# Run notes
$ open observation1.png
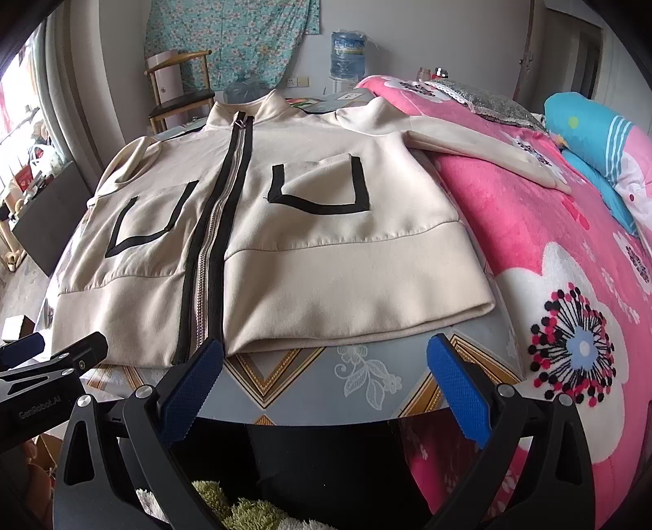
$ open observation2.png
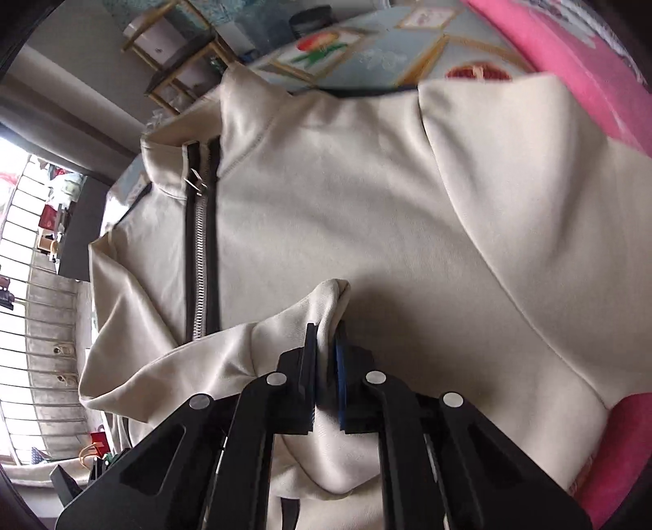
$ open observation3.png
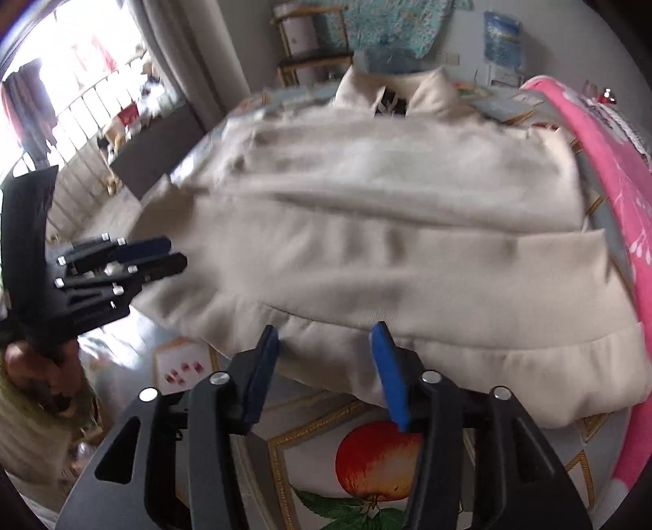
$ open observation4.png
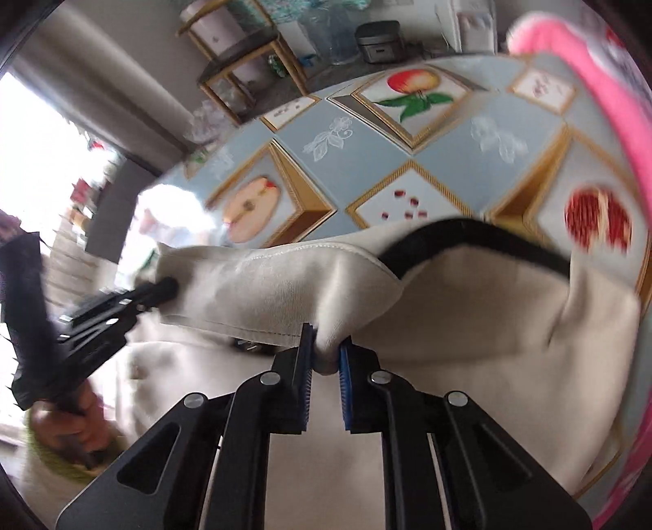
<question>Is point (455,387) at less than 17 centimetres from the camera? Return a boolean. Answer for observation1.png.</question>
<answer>True</answer>
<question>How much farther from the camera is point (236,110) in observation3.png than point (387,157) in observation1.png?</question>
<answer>15.2 centimetres.</answer>
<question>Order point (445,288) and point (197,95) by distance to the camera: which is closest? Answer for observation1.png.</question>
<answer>Point (445,288).</answer>
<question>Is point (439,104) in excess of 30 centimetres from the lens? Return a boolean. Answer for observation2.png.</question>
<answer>False</answer>
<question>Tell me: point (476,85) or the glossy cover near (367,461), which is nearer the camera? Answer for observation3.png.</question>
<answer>The glossy cover near (367,461).</answer>
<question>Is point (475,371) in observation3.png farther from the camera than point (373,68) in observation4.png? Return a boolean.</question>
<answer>False</answer>
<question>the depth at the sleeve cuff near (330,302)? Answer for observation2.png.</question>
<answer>11.8 centimetres.</answer>
